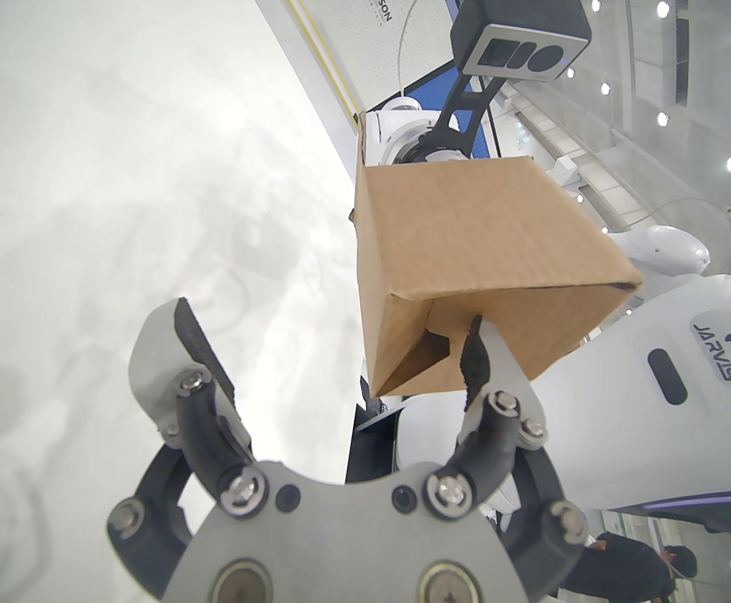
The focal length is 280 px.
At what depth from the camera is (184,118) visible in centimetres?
27.6

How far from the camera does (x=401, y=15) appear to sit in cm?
210.3

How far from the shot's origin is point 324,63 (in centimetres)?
234.4

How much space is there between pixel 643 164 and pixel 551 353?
18.697ft

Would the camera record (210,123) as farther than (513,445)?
Yes

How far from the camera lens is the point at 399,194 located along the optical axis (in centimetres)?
10.3

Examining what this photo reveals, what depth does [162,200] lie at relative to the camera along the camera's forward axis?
239mm

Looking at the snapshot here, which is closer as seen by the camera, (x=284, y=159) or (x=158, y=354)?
(x=158, y=354)

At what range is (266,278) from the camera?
335 mm

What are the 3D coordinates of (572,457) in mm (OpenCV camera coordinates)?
(306, 207, 354)

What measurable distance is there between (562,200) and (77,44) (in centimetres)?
36.2

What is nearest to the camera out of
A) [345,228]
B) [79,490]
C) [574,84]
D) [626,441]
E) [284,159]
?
[79,490]

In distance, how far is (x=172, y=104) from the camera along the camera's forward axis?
266 mm

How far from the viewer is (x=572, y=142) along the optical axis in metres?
4.50

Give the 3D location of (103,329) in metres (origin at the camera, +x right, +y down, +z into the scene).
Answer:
(-0.169, 0.016, 0.180)

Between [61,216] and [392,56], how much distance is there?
3.12m

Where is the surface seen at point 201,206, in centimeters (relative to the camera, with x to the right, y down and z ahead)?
(-15.1, -10.2, 27.4)

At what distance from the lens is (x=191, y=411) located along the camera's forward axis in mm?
67

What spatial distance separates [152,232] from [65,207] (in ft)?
0.19

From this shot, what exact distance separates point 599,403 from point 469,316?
396mm

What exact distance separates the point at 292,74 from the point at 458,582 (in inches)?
27.57

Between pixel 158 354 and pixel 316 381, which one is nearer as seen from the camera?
pixel 158 354

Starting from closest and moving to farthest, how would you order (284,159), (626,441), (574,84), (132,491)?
1. (132,491)
2. (626,441)
3. (284,159)
4. (574,84)
